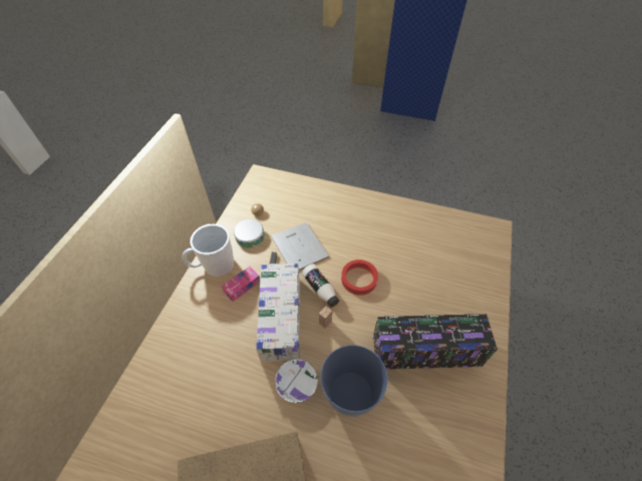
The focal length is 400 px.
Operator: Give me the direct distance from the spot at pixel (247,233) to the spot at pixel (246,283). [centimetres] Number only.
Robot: 16
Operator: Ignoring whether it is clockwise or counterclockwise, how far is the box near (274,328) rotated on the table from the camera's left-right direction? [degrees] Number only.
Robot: 88
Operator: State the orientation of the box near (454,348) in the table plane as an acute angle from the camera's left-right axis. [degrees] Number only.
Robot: 1
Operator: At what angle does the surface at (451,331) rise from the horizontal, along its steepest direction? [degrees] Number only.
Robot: 0
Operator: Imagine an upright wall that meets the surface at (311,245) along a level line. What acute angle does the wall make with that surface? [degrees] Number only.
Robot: 90
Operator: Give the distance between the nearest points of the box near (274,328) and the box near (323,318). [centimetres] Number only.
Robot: 5
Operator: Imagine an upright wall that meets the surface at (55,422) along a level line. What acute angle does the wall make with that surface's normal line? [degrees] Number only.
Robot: 90
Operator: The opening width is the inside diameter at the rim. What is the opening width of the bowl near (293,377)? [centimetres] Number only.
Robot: 9
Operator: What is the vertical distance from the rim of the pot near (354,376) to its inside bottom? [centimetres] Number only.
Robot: 11
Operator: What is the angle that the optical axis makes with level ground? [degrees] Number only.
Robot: 52
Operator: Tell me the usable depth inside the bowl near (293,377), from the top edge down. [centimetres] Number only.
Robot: 3
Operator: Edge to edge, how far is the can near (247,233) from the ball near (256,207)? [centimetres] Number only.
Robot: 3
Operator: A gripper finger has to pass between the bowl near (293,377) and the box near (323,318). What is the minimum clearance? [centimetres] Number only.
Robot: 10
